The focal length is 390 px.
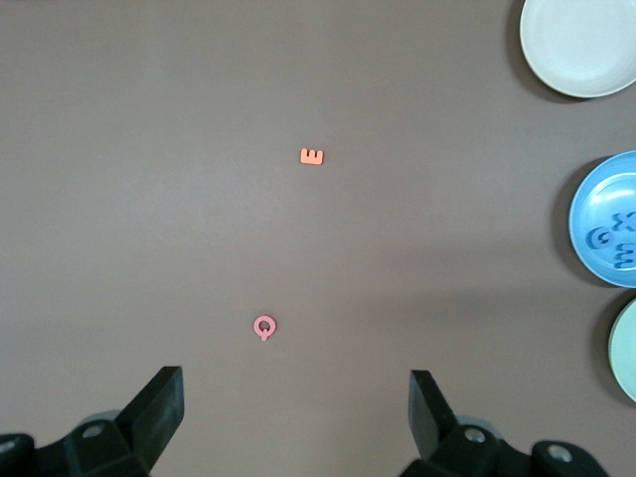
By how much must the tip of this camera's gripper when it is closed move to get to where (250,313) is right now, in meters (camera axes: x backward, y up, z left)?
(-0.429, -0.047, 0.098)

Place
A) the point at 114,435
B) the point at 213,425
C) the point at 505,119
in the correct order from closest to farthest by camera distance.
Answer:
the point at 114,435 → the point at 505,119 → the point at 213,425

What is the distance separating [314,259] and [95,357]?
380 mm

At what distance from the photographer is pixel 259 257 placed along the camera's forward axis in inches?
23.13

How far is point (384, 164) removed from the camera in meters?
0.57

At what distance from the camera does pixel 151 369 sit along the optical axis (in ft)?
1.98

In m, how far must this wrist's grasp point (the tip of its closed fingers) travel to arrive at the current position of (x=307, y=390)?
0.47

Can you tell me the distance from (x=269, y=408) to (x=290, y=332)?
0.419 feet

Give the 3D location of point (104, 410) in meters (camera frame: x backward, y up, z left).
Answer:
(-0.609, -0.269, 0.345)

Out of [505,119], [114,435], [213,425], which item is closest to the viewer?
[114,435]

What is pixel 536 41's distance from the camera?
55.1cm

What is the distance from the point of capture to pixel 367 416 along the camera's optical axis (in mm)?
599

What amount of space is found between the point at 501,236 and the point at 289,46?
1.391 feet

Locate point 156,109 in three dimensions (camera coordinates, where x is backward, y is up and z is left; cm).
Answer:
(-57.7, 20.0, 24.8)

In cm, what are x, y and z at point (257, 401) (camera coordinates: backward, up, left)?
(-60.2, -25.0, 9.9)

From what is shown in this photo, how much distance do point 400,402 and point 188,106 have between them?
0.56 meters

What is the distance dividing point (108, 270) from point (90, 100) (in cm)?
26.0

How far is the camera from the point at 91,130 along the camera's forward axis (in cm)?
58.1

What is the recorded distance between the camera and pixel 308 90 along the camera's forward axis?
57.0 centimetres

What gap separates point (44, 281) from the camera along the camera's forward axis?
1.960 feet

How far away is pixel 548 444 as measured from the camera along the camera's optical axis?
10.1 cm

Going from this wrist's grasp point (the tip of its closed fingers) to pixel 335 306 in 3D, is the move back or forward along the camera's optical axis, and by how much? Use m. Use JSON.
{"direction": "forward", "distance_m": 0.425}

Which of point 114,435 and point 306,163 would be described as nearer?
point 114,435

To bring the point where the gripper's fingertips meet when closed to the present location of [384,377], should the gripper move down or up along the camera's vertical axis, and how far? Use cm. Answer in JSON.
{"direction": "down", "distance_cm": 14.6}

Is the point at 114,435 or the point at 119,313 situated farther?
the point at 119,313

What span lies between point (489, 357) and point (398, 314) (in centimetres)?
15.5
